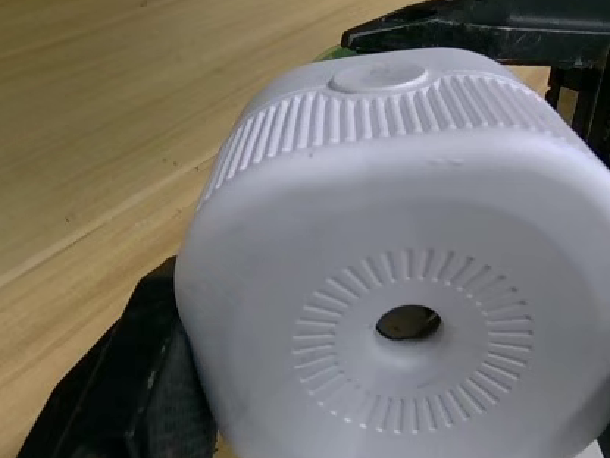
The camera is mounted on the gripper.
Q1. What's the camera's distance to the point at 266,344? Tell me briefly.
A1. That's 0.073 metres.

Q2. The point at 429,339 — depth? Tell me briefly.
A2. Roughly 0.078 metres from the viewpoint.

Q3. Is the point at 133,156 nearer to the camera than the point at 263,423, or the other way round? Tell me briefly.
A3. The point at 263,423, it seems.

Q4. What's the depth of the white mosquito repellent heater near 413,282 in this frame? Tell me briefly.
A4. Approximately 0.070 metres.

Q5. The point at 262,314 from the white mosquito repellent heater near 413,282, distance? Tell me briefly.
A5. About 0.019 metres apart.

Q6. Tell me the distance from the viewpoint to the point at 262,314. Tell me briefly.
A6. 0.071 metres or so.

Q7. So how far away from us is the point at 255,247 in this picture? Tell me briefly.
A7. The camera is 0.066 metres from the point at 255,247.

